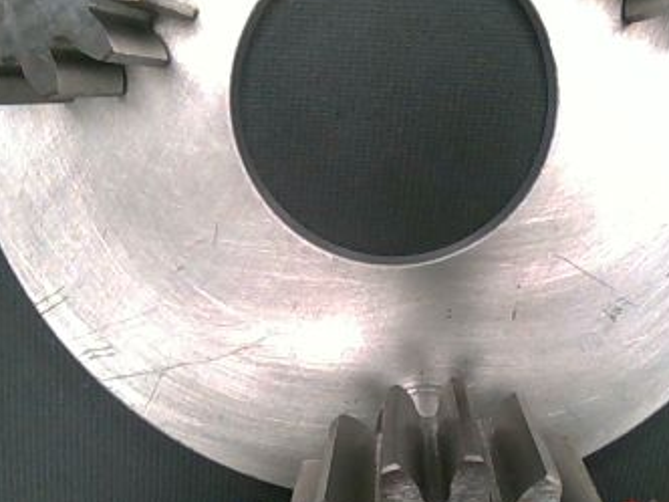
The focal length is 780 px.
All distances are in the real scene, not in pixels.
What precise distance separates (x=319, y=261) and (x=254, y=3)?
0.133 ft

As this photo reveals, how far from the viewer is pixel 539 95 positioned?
0.407 feet

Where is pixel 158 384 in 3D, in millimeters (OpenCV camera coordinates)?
(-30, 23, 134)

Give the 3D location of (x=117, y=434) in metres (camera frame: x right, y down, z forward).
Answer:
(-0.040, 0.034, 0.143)

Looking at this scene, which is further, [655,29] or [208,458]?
[208,458]

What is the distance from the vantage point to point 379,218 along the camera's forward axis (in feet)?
0.43

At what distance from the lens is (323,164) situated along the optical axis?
13.0 cm

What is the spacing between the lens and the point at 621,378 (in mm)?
128

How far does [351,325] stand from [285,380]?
0.01 metres

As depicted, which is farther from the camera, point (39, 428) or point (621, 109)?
point (39, 428)

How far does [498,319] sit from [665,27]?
2.03 inches

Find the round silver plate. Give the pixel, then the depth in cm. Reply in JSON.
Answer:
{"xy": [232, 339], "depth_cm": 13.2}

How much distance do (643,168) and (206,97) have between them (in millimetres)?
70

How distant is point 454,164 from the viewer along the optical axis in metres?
0.13

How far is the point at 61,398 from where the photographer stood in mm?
143

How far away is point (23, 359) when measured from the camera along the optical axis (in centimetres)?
14.2

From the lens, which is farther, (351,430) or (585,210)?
(585,210)

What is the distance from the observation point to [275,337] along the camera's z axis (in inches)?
5.16
